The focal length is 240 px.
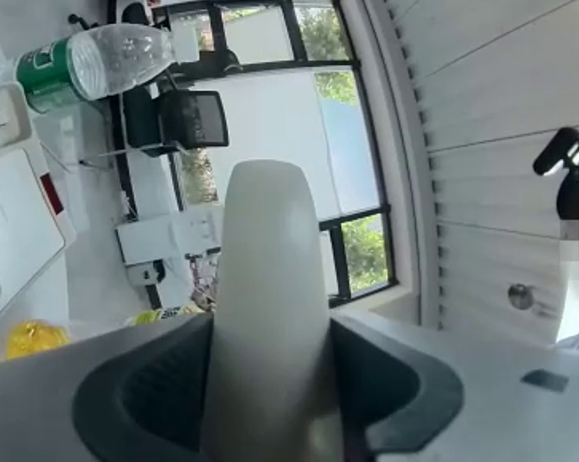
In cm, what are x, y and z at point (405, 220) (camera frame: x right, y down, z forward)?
(126.1, -8.8, 250.3)

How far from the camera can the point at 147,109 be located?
1346mm

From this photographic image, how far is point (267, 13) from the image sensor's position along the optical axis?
205.2 centimetres

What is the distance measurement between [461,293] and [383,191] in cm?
142.4

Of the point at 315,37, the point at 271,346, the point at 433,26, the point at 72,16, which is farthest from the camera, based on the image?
the point at 315,37

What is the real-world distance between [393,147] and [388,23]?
1.420 meters

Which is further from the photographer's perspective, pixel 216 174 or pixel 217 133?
pixel 216 174

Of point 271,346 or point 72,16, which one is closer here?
point 271,346

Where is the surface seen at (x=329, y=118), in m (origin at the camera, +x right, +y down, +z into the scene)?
(0.457, -1.221, 2.439)

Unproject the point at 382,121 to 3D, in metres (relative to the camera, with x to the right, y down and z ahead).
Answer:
(1.037, -1.167, 2.388)

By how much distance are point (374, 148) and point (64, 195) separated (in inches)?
112.49

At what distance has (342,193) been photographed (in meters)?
2.621

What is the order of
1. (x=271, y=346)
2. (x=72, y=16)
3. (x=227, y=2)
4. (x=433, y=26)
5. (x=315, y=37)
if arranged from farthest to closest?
(x=315, y=37)
(x=227, y=2)
(x=433, y=26)
(x=72, y=16)
(x=271, y=346)

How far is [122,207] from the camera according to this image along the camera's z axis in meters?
1.707

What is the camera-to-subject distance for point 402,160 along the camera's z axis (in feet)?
7.762

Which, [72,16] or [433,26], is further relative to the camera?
[433,26]

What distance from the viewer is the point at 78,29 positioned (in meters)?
0.951

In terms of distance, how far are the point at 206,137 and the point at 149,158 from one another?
1.847 ft

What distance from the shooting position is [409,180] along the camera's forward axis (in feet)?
7.940

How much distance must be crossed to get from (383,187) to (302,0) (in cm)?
245.0

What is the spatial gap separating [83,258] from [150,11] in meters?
2.475

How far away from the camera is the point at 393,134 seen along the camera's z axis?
7.531 ft

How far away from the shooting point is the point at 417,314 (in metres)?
2.753
